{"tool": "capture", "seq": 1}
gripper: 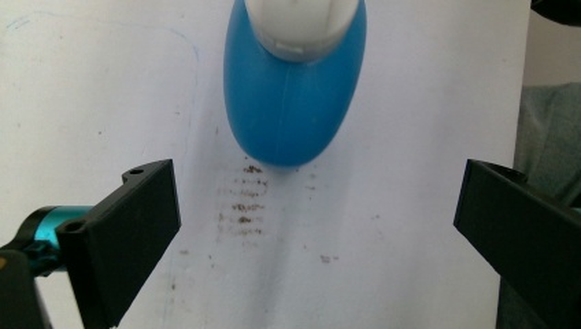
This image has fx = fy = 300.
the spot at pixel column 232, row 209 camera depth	266 mm
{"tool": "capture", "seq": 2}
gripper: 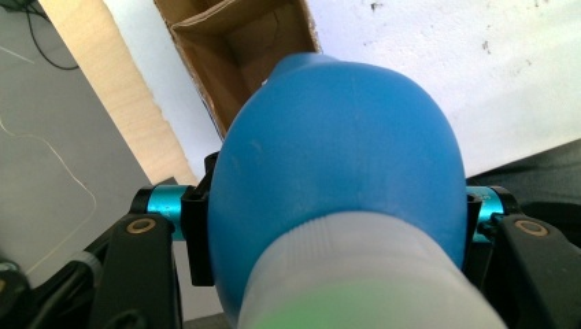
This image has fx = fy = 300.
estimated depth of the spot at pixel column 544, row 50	356 mm
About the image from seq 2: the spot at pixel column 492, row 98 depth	377 mm
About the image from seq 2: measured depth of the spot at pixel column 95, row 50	388 mm
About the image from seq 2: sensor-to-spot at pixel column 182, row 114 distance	405 mm
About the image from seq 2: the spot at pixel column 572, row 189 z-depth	456 mm
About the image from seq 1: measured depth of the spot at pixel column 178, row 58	270 mm
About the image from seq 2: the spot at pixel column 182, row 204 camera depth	93 mm
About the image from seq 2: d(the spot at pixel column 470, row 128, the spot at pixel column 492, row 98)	44 mm
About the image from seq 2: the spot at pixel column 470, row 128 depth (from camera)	390 mm
